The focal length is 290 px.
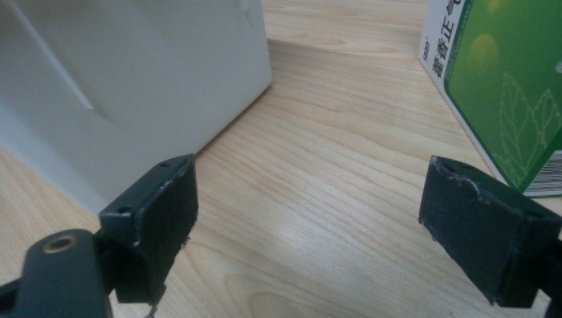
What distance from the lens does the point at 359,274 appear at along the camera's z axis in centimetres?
12.4

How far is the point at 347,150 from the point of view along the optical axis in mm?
175

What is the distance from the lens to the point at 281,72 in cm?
24.8

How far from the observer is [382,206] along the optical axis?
0.145 m

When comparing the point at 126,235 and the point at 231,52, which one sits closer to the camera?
the point at 126,235

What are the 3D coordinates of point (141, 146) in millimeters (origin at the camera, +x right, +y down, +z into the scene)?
(-71, -6, 147)

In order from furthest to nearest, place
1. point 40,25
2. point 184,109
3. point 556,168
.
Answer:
point 184,109 → point 556,168 → point 40,25

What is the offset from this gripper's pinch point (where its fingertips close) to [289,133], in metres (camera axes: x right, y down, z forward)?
(-0.003, -0.024, 0.081)

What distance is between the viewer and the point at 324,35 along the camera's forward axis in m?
0.287

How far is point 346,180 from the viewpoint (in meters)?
0.159

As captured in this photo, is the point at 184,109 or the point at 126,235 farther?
the point at 184,109

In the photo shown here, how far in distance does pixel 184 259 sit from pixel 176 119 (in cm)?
7.4

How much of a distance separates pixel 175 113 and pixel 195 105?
0.014 meters

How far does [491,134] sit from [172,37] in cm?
16.7

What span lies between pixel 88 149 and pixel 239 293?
92 mm

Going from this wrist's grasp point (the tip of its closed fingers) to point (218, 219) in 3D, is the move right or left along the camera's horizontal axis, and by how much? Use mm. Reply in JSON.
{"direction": "left", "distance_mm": 42}

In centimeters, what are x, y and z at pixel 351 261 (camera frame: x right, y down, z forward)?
(3.2, 4.6, 12.8)

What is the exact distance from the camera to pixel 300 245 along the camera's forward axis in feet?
0.448

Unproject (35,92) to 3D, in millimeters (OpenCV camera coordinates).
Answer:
(-89, -24, 103)

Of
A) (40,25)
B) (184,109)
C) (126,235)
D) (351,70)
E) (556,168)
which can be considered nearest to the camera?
(126,235)

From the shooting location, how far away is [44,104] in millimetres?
107

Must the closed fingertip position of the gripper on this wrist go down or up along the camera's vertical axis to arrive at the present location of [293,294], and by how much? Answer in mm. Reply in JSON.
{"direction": "down", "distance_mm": 51}

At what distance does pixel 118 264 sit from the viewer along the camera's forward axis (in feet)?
0.207

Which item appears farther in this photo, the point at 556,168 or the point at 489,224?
the point at 556,168

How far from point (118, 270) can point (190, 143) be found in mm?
118

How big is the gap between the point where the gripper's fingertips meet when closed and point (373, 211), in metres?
0.053

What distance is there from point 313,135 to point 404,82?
0.285ft
